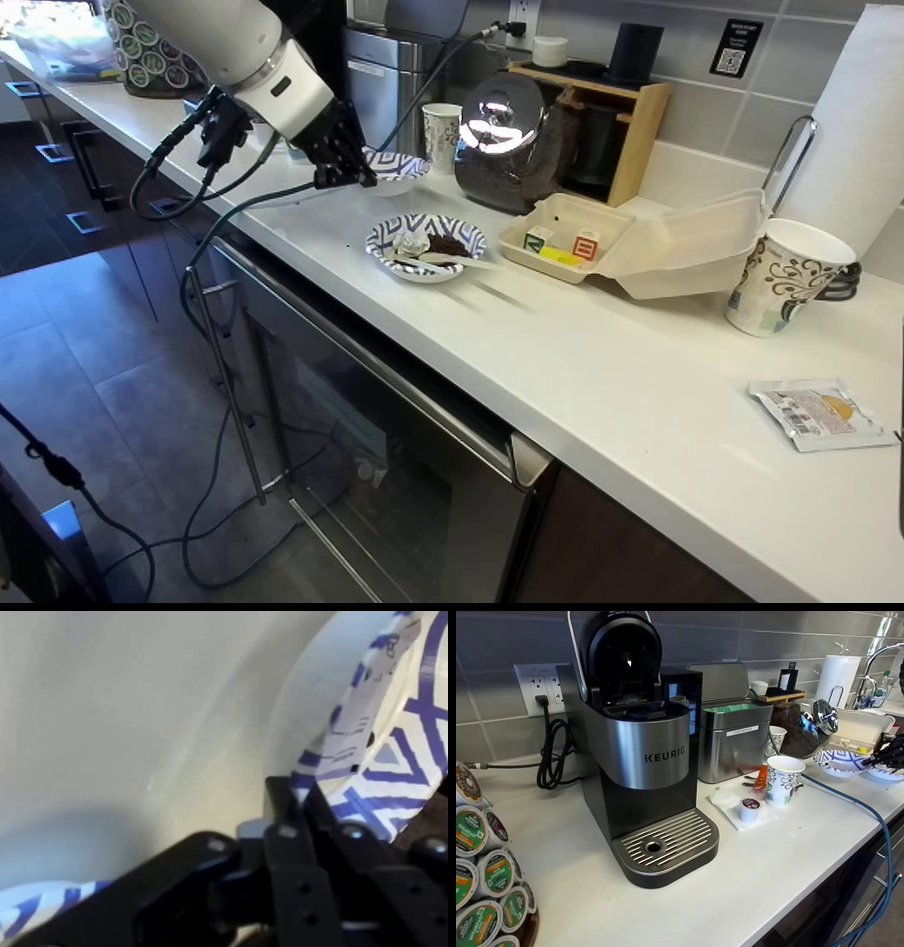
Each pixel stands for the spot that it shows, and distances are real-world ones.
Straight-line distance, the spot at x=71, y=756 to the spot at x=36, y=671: 3.9 cm.
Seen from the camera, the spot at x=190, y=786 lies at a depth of 24.2 cm.
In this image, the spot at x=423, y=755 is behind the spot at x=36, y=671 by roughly 8.7 cm.
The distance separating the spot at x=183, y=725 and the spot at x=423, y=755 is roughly 11.2 cm.
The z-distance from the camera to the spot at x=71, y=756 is 18.1 cm.
